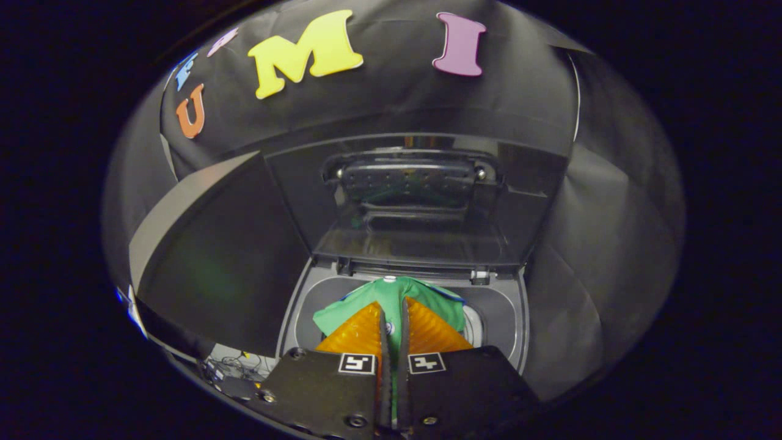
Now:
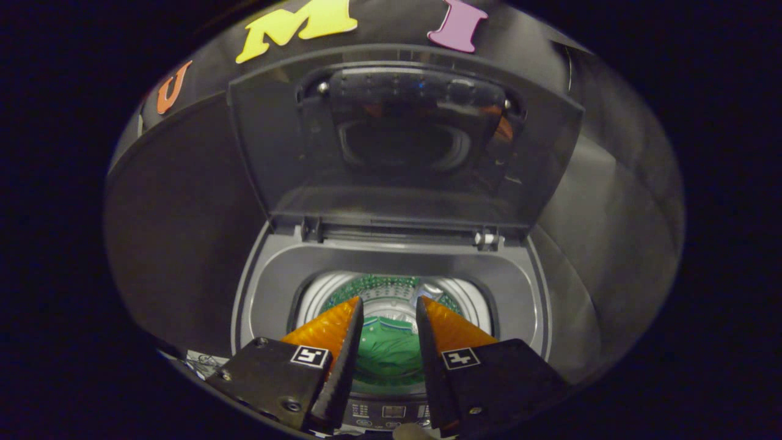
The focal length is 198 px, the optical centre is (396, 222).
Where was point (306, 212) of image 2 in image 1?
[339, 254]
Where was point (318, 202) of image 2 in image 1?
[349, 247]
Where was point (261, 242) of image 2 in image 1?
[306, 273]
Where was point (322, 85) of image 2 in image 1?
[339, 172]
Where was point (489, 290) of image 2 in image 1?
[483, 314]
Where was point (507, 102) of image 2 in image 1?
[487, 169]
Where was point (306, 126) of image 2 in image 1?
[334, 197]
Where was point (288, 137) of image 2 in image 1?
[321, 203]
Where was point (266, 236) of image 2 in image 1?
[309, 269]
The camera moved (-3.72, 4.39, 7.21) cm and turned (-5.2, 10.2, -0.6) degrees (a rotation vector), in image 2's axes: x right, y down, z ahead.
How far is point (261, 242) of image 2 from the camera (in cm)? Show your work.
Match in image 1: (306, 273)
Lens distortion: too large to triangulate
Depth ≈ 21.1 cm
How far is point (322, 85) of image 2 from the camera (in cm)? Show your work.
Match in image 1: (339, 172)
Lens distortion: too large to triangulate
Depth ≈ 11.7 cm
